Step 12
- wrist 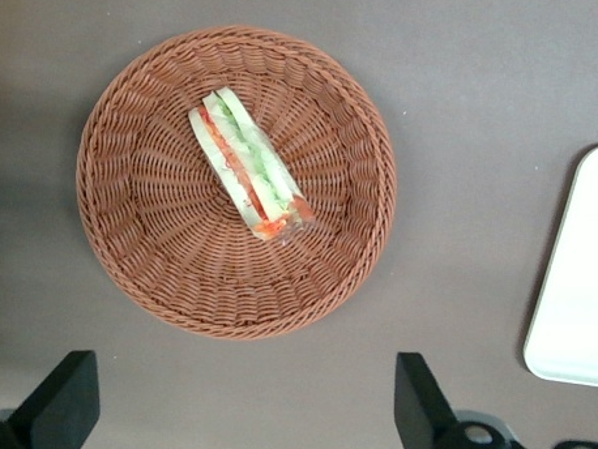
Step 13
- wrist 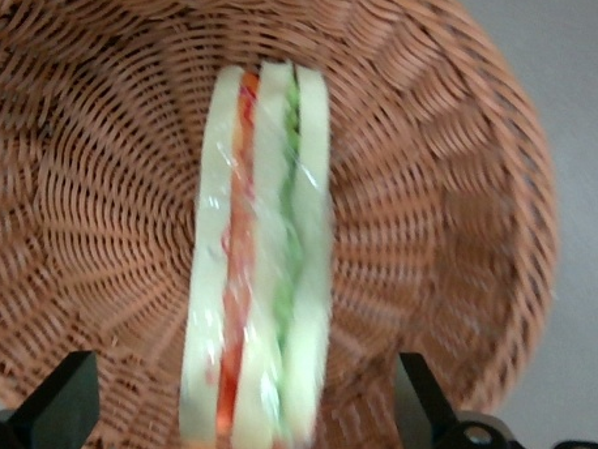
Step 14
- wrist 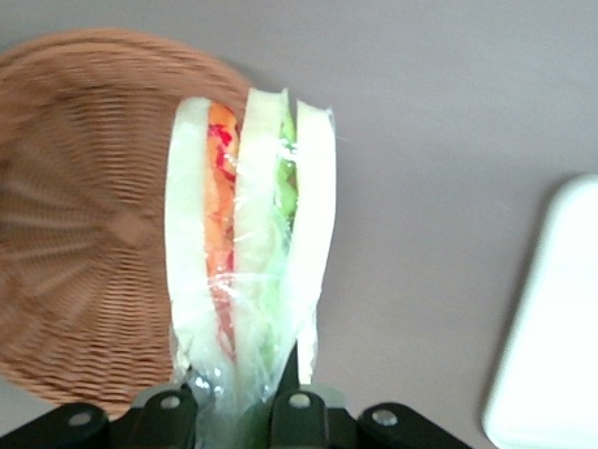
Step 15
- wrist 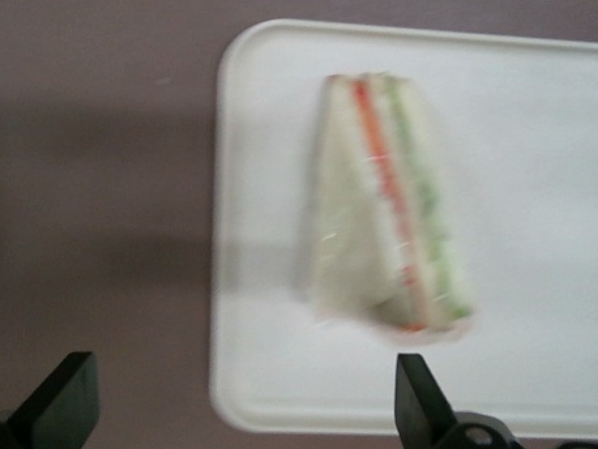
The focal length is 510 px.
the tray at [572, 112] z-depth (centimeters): 31.3
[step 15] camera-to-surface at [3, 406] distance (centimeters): 34.5
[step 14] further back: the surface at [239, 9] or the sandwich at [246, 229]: surface at [239, 9]
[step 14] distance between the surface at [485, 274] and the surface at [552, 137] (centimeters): 12.6
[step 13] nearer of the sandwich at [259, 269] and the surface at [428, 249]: sandwich at [259, 269]
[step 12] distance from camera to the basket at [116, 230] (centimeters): 49.5
